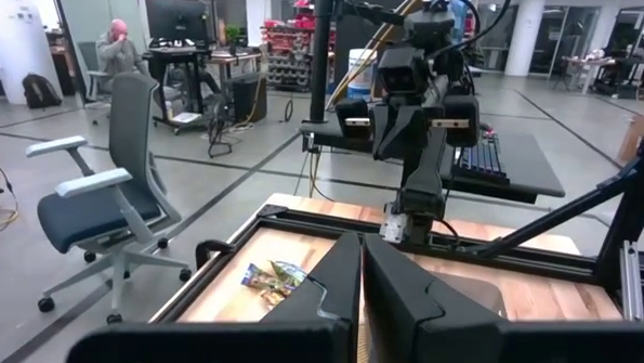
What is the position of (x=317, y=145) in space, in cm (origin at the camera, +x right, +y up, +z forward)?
(-1.4, 11.8, 116.3)

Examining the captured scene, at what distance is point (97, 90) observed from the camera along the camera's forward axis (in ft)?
15.383

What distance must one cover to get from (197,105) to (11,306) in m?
3.099

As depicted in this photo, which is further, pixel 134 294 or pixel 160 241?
pixel 160 241

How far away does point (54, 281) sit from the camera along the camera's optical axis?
1877 mm

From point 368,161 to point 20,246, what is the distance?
2.824 metres

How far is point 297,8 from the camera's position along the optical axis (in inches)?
218.13

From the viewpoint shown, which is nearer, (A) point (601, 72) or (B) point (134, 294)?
(B) point (134, 294)

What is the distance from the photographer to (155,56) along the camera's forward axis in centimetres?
384.6

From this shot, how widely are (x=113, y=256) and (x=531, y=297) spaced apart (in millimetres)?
1806

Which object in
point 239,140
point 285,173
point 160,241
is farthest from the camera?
point 239,140

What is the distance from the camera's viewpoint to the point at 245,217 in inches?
99.15

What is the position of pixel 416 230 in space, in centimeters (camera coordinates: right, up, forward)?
(20.1, -10.4, 74.3)

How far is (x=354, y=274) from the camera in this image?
0.075 metres

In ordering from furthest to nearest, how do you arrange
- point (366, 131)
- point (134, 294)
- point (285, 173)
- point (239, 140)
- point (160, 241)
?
point (239, 140) → point (285, 173) → point (160, 241) → point (134, 294) → point (366, 131)

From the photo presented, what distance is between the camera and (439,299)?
0.064 metres

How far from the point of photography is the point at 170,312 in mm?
571

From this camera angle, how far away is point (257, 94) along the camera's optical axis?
458.2 cm

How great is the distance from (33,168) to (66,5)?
2.177 metres

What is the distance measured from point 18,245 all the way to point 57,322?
885 millimetres

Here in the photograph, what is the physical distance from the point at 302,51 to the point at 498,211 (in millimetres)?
4249

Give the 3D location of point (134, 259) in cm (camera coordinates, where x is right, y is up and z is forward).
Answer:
(-97.4, -40.5, 182.4)

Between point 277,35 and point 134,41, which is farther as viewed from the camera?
point 277,35
